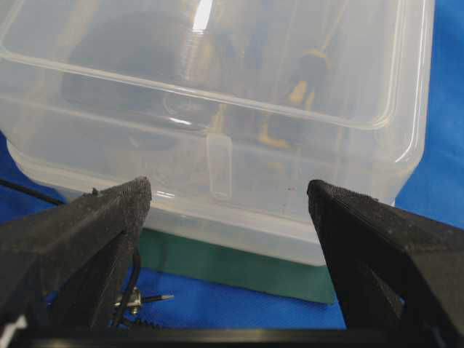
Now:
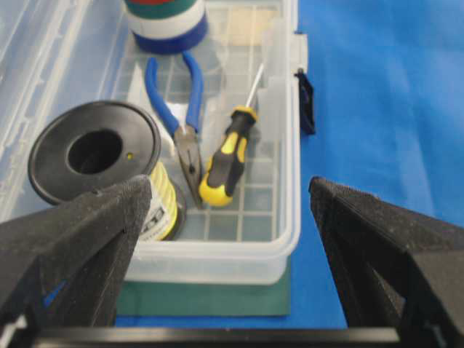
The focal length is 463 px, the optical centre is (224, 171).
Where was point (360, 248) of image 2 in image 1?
on the gripper
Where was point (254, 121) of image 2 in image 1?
[328, 70]
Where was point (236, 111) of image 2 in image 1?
[307, 55]
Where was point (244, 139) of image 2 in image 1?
[313, 90]
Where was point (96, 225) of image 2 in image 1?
on the gripper
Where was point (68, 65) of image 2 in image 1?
out of view
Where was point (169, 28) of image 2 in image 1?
out of view
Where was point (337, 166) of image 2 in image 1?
hidden
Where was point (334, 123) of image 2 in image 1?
hidden
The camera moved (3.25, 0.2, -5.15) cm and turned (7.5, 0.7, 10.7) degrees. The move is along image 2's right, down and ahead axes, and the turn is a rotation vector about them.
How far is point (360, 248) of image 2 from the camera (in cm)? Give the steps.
Match in image 1: it moves with the camera, so can't triangulate
Estimated depth ~ 11.6 cm
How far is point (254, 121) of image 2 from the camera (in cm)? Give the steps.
Match in image 1: (328, 70)
Lens distortion: small
With the camera's turn undone = (328, 70) rotated by (-7.5, -0.7, -10.7) degrees = (305, 115)
Parallax in x = 305 - 254 = 51 px
Pixels from centre = 305 - 224 = 81 px
Depth = (focal length * move right - pixels from centre * move ahead) / parallax = (463 * 3.25 - 81 * (-5.15)) / 51 = (1504.75 - (-417.15)) / 51 = 1921.9 / 51 = 37.7 cm
